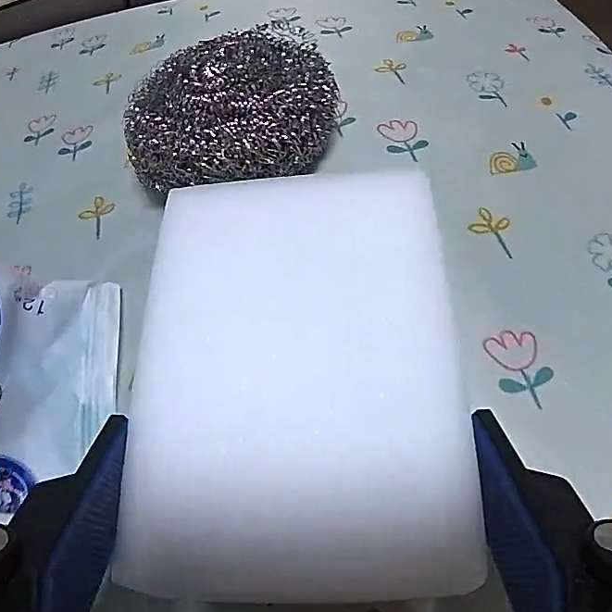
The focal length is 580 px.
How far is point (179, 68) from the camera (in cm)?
19.0
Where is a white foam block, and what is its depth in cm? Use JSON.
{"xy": [300, 433], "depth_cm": 10.5}
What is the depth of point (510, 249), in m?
0.17
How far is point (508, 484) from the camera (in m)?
0.09
